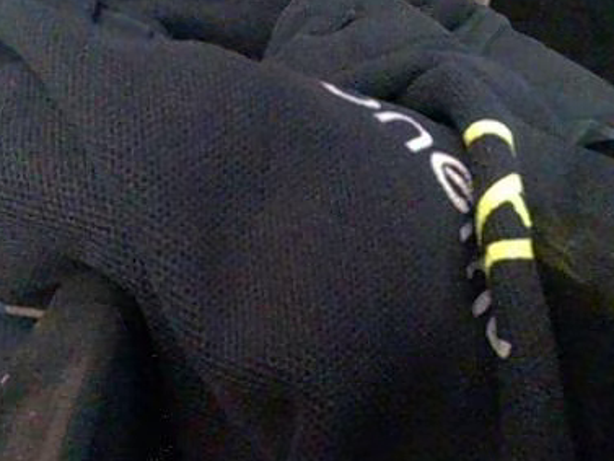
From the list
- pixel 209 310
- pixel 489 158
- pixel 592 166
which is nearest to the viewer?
pixel 209 310

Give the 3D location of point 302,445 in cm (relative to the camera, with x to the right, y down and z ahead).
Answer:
(-0.1, 2.3, 7.0)

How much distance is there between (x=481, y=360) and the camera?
83 mm

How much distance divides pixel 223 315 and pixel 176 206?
13mm

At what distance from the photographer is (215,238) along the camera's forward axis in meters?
0.072

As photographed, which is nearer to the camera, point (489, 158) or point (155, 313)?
point (155, 313)

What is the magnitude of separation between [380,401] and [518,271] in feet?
0.079

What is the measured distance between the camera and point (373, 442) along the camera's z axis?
0.246 ft

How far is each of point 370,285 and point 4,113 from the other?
1.94 inches

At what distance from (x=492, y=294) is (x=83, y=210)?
5.0 centimetres

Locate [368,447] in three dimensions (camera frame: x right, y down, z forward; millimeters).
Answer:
(7, 25, 75)

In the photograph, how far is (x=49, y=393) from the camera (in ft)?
0.202

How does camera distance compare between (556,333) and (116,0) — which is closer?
(556,333)

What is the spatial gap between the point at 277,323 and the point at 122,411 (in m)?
0.019

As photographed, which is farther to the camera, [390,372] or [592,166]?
[592,166]

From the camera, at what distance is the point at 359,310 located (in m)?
0.074

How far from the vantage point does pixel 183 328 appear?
7.0 centimetres

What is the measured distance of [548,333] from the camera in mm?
82

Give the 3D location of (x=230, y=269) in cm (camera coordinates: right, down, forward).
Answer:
(-0.8, 0.4, 7.2)

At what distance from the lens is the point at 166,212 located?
71mm

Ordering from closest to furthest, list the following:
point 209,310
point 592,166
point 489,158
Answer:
point 209,310 → point 489,158 → point 592,166

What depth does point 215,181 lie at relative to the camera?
0.074 metres
